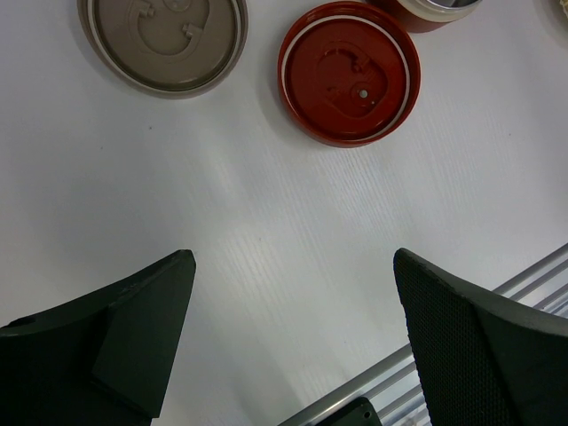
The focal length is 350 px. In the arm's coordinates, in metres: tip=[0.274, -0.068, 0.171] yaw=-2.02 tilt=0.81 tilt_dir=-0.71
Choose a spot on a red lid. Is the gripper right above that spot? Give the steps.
Red lid: pixel (350, 66)
Going straight down, the gripper lands at: (244, 218)
Gap right in the picture ≈ 0.087 m
Gap up in the picture ≈ 0.128 m
Picture right, in the arm's axes = (cos(yaw), sin(yaw)) = (cos(-2.02), sin(-2.02)) = (-0.434, -0.901)
Picture up, in the arm's axes = (-sin(yaw), cos(yaw)) = (0.901, -0.434)
Move = gap right × picture right + gap up × picture up = 0.087 × (-0.434, -0.901) + 0.128 × (0.901, -0.434) = (0.078, -0.134) m
New position = tip + move = (0.274, -0.068) + (0.078, -0.134) = (0.352, -0.202) m
Length of the move = √(0.078² + (-0.134)²) = 0.155 m
Lined up (within 0.02 m)? 0.155 ≥ 0.02, so no
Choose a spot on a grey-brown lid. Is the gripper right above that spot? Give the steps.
Grey-brown lid: pixel (174, 48)
Going straight down, the gripper lands at: (244, 218)
Gap right in the picture ≈ -0.054 m
Gap up in the picture ≈ 0.132 m
Picture right, in the arm's axes = (cos(yaw), sin(yaw)) = (cos(-2.02), sin(-2.02)) = (-0.434, -0.901)
Picture up, in the arm's axes = (-sin(yaw), cos(yaw)) = (0.901, -0.434)
Move = gap right × picture right + gap up × picture up = -0.054 × (-0.434, -0.901) + 0.132 × (0.901, -0.434) = (0.142, -0.009) m
New position = tip + move = (0.274, -0.068) + (0.142, -0.009) = (0.416, -0.077) m
Length of the move = √(0.142² + (-0.009)²) = 0.142 m
Lined up (within 0.02 m)? 0.142 ≥ 0.02, so no
